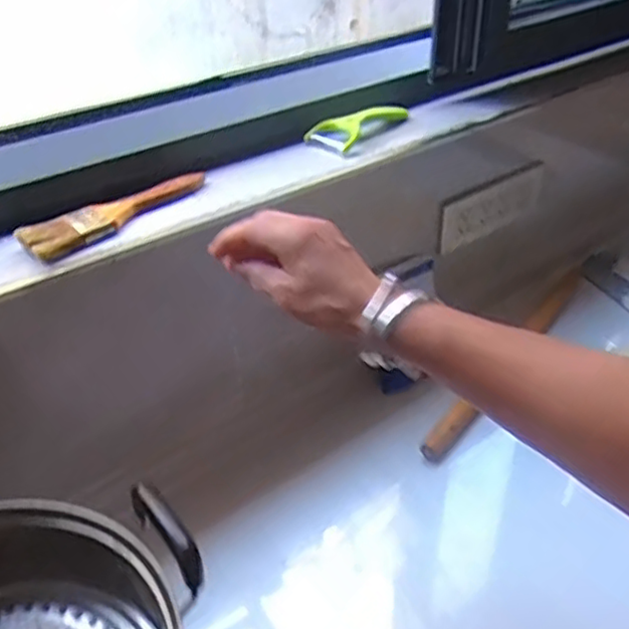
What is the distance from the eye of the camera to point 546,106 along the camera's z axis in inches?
54.72

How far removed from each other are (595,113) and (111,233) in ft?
3.743

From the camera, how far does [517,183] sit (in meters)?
0.868

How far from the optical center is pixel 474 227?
2.819 ft

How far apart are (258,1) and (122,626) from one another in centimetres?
221.9

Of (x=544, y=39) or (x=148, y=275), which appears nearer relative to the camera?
(x=148, y=275)

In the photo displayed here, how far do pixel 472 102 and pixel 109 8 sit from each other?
1.764 m

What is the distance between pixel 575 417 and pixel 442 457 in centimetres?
40.5

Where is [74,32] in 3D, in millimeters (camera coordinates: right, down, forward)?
(-777, -913, 2170)

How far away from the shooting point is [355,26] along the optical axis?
244.1 cm

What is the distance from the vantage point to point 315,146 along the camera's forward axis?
0.728m

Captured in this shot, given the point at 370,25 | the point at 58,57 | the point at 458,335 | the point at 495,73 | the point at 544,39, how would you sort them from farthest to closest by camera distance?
1. the point at 370,25
2. the point at 58,57
3. the point at 544,39
4. the point at 495,73
5. the point at 458,335

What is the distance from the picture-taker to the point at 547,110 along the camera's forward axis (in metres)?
1.408

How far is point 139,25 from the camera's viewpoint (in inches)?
87.64

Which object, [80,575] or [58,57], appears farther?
[58,57]

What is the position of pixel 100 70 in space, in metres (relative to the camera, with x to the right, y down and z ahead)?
(-0.722, -0.824, 2.263)

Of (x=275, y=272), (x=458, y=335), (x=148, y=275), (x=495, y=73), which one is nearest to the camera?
(x=458, y=335)

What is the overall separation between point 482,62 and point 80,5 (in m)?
1.799

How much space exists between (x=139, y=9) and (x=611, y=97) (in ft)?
5.136

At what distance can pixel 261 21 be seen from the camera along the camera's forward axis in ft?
7.675

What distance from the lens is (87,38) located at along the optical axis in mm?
2200

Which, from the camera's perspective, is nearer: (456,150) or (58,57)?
(456,150)

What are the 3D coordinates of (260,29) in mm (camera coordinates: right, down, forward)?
(-189, -1004, 2360)
